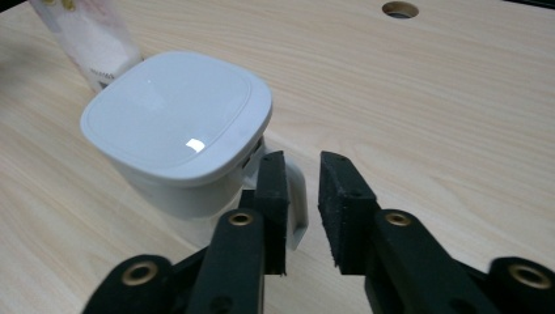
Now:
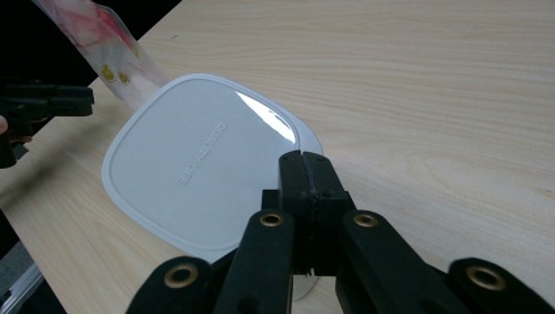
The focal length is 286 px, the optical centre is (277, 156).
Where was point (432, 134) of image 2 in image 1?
[361, 124]
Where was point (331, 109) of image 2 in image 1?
[278, 90]
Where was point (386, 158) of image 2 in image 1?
[322, 140]
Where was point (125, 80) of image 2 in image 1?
[69, 6]
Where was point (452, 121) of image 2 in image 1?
[378, 116]
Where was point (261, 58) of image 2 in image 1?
[214, 31]
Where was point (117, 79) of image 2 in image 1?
[57, 2]
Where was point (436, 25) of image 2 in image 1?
[375, 38]
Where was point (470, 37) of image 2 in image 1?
[399, 54]
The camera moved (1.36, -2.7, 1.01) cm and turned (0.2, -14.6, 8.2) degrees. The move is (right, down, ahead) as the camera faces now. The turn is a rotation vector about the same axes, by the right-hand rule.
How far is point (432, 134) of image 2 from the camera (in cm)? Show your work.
Match in image 1: (361, 124)
Lens distortion: small
Without the rotation = (361, 124) rotated by (-0.2, 14.6, -8.2) degrees = (442, 103)
Shift in y = 103 - 134 = -31 px
Pixels from centre = 103 - 156 = -53 px
Depth = (focal length * move down - pixels from centre * move ahead) / shift = (286 * (-2.7) - (-53) * 1.01) / (-31) = (-772.2 - (-53.53)) / (-31) = -718.67 / (-31) = 23.2 cm
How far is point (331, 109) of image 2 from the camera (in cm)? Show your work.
Match in image 1: (278, 90)
Lens distortion: small
Without the rotation = (278, 90) rotated by (-0.2, 14.6, -8.2) degrees = (342, 84)
Shift in y = 84 - 109 = -25 px
Pixels from centre = 84 - 156 = -72 px
Depth = (focal length * move down - pixels from centre * move ahead) / shift = (286 * (-2.7) - (-72) * 1.01) / (-25) = (-772.2 - (-72.72)) / (-25) = -699.48 / (-25) = 28.0 cm
